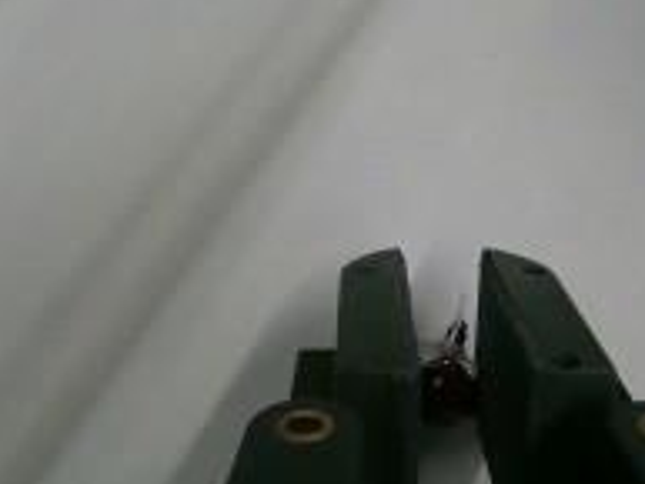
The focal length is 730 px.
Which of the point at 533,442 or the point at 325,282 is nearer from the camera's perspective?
the point at 533,442

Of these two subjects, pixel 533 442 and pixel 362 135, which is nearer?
pixel 533 442

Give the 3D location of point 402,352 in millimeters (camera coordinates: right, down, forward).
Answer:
(9, 12, 78)

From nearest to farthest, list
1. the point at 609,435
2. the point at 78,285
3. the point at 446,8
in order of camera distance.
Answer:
the point at 609,435 → the point at 78,285 → the point at 446,8

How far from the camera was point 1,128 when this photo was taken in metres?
0.131

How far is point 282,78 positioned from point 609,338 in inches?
3.05

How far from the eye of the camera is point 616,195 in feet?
0.440

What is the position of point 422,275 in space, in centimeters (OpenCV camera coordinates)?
(1.7, 0.6, 12.2)

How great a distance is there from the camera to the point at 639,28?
0.160 meters

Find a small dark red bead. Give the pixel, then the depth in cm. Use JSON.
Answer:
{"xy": [446, 388], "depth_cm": 9.2}

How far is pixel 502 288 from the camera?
8.8cm

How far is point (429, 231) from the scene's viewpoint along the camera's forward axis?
12.6 centimetres

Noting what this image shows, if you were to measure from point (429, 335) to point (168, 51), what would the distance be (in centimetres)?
8.1

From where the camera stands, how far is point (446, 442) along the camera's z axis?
0.089 metres

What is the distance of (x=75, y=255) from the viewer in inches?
4.67

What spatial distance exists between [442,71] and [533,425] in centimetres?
9.2

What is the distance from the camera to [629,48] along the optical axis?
15.6 centimetres

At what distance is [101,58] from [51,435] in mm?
73
